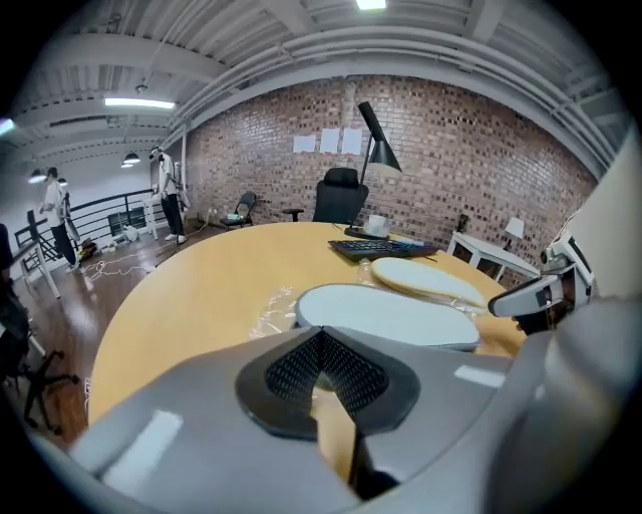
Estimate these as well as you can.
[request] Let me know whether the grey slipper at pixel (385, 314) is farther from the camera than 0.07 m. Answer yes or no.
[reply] Yes.
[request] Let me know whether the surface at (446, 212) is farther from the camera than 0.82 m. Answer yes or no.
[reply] Yes.
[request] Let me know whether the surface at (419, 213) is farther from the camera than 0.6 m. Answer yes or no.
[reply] Yes.
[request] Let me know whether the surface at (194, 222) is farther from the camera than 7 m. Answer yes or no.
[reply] No.
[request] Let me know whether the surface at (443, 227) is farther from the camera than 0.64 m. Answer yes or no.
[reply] Yes.
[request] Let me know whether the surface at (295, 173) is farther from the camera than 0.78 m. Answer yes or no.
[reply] Yes.
